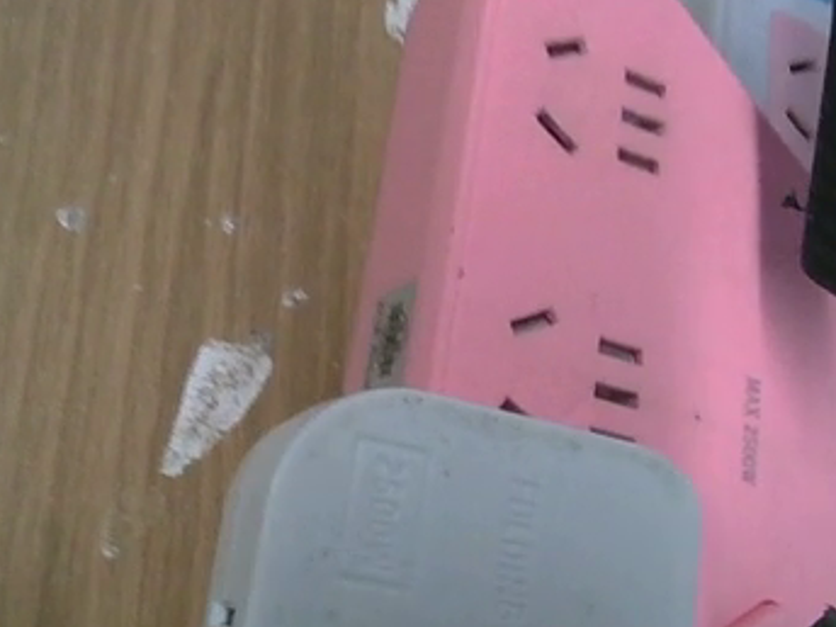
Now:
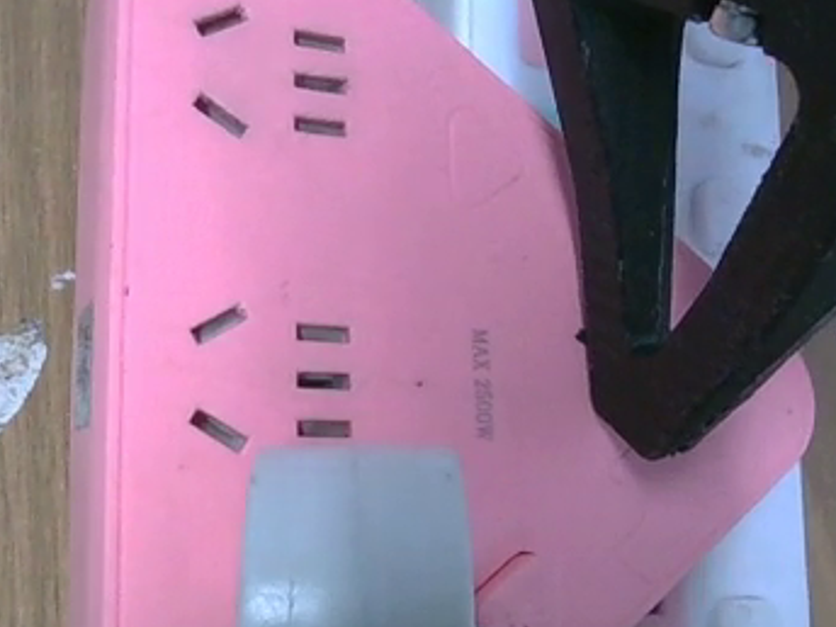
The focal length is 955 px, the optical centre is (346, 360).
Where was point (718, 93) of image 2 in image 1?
out of view
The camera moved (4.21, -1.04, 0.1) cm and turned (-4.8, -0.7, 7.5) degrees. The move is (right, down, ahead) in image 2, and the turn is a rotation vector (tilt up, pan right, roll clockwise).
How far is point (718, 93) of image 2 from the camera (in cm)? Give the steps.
Same point in image 1: out of view, so can't triangulate
Depth ≈ 19.9 cm
